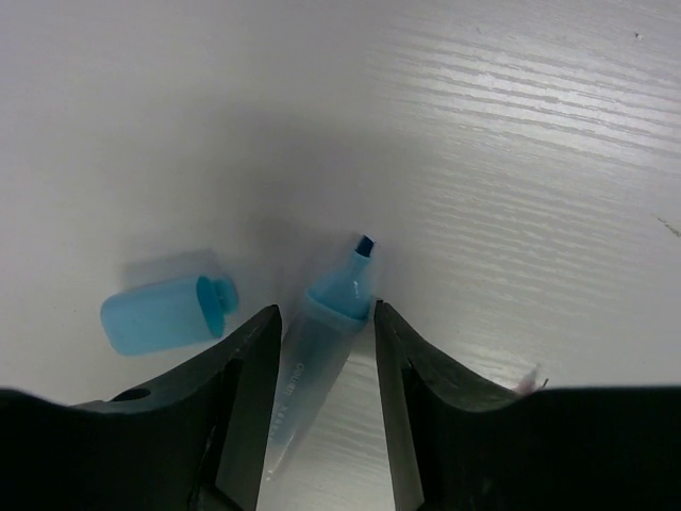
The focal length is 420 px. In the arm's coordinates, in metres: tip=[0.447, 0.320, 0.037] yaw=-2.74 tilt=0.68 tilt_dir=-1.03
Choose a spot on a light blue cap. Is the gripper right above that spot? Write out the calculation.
Light blue cap: at (178, 313)
Spot straight below the gripper: (327, 312)
Gap right in the picture ≈ -0.050 m
Gap up in the picture ≈ 0.002 m
Picture right, in the arm's axes = (cos(yaw), sin(yaw)) = (cos(-2.74), sin(-2.74)) = (-0.920, -0.391)
Picture up, in the arm's axes = (-sin(yaw), cos(yaw)) = (0.391, -0.920)
Move = gap right × picture right + gap up × picture up = -0.050 × (-0.920, -0.391) + 0.002 × (0.391, -0.920) = (0.047, 0.018) m
Target = tip + move = (0.447, 0.320) + (0.047, 0.018) = (0.494, 0.338) m
Length of the move = √(0.047² + 0.018²) = 0.050 m
Lined up (within 0.02 m)? 0.050 ≥ 0.02, so no
